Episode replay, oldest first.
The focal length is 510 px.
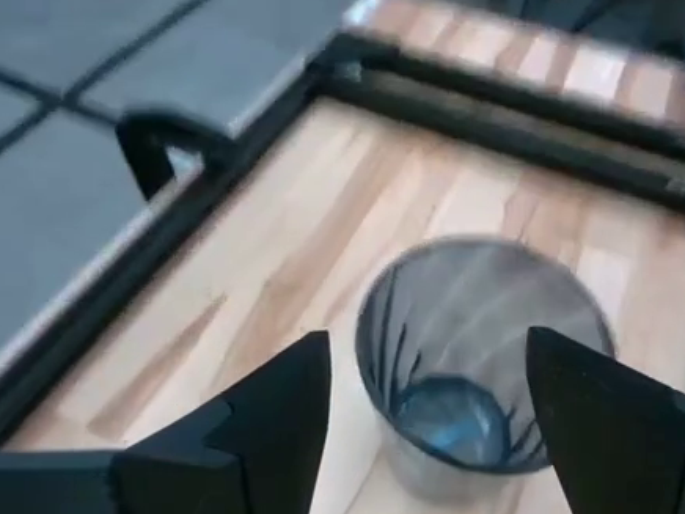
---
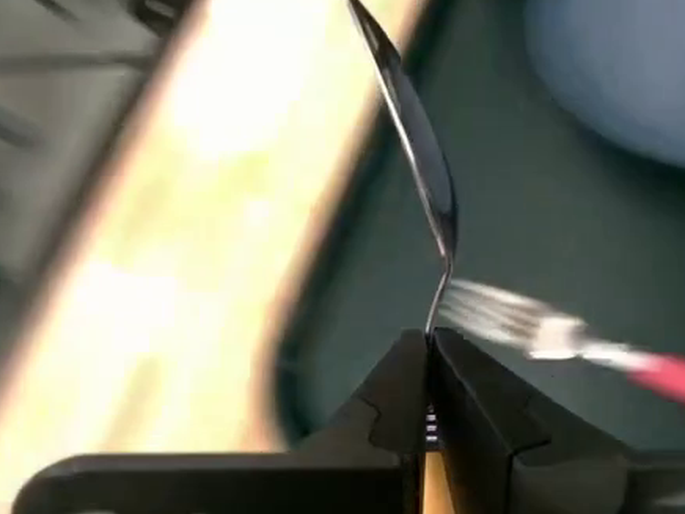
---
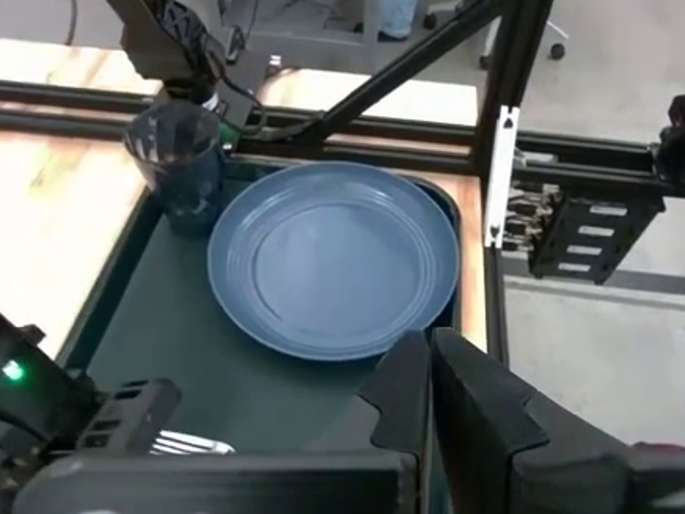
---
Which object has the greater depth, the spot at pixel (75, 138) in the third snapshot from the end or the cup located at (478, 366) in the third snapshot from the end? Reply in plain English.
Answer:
My answer is the spot at pixel (75, 138) in the third snapshot from the end.
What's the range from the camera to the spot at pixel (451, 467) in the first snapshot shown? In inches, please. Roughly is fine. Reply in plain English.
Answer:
About 6 in from the camera.
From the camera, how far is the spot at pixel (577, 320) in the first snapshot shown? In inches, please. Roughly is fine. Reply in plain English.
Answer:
About 7 in.
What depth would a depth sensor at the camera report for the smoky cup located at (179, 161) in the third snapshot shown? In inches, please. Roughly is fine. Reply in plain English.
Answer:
It's roughly 19 in from the lens.
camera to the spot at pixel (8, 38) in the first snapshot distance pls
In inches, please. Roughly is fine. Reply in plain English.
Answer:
The spot at pixel (8, 38) in the first snapshot sits about 90 in away.
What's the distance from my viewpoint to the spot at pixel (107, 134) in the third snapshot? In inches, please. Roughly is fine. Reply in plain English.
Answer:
I'd estimate 26 in.
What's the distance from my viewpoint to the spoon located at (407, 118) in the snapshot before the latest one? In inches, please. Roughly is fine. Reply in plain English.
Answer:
I'd say 4 in.
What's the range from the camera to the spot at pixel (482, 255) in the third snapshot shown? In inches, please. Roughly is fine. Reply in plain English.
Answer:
Roughly 22 in from the viewpoint.
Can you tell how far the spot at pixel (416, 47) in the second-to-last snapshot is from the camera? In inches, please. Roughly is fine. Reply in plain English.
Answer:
15 in, roughly.
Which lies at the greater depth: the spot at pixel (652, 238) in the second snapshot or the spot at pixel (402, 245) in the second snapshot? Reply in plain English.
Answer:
The spot at pixel (402, 245) in the second snapshot is the farther one.
